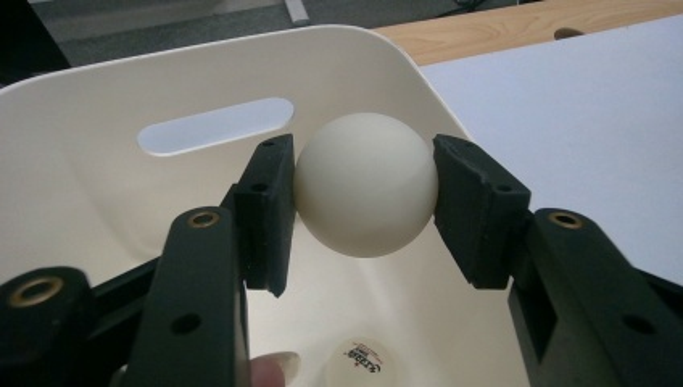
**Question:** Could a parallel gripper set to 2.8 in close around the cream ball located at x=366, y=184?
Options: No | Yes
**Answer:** Yes

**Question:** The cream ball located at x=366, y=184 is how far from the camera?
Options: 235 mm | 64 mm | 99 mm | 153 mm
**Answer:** 99 mm

